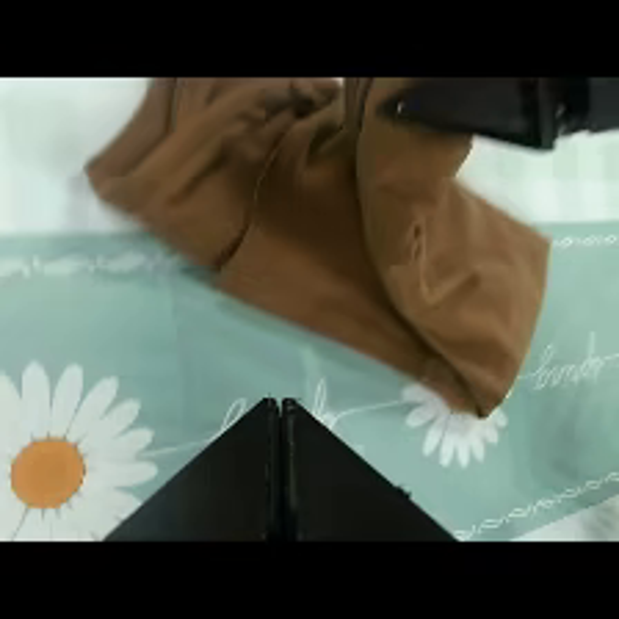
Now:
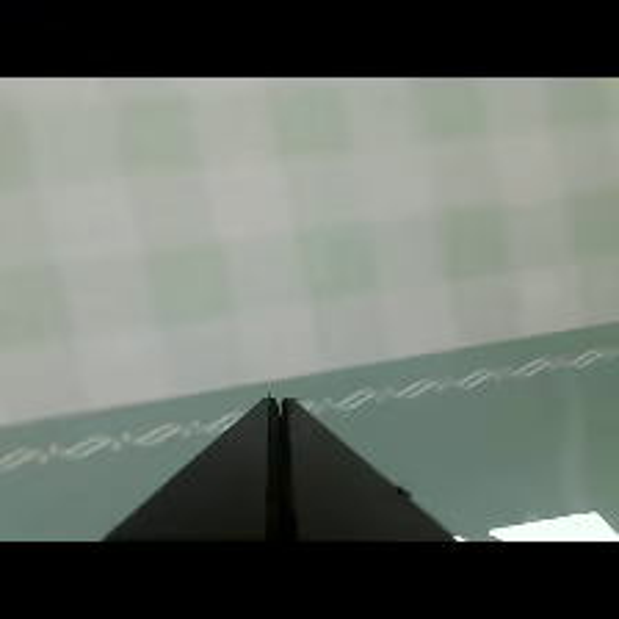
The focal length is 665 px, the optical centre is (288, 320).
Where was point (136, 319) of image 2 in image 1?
out of view
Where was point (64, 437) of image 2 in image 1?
out of view
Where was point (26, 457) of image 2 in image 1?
out of view
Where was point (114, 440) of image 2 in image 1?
out of view
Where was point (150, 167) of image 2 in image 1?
out of view
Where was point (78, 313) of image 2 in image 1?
out of view
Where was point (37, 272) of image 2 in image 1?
out of view
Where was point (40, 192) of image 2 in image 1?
out of view
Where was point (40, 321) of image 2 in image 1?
out of view
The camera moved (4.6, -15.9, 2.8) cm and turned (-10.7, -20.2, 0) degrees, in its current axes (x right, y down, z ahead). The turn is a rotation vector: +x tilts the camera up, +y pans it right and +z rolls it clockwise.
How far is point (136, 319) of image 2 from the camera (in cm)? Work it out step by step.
Match in image 1: out of view, so can't triangulate
Estimated depth ≈ 32.7 cm
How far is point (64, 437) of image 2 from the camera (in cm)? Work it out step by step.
Match in image 1: out of view, so can't triangulate
Estimated depth ≈ 32.4 cm
